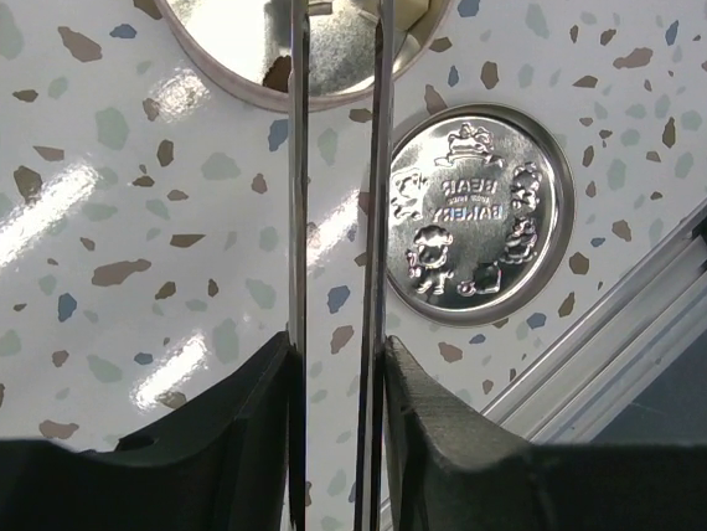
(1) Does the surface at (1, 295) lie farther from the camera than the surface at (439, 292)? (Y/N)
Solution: N.
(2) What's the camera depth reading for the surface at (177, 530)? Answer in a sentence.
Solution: The surface at (177, 530) sits about 5.5 centimeters away.
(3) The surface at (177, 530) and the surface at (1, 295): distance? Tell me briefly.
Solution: About 25.6 centimeters.
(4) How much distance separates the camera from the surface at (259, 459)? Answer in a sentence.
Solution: I'd say 9.4 centimeters.
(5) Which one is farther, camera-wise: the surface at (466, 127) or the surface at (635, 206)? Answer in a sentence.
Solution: The surface at (635, 206) is more distant.
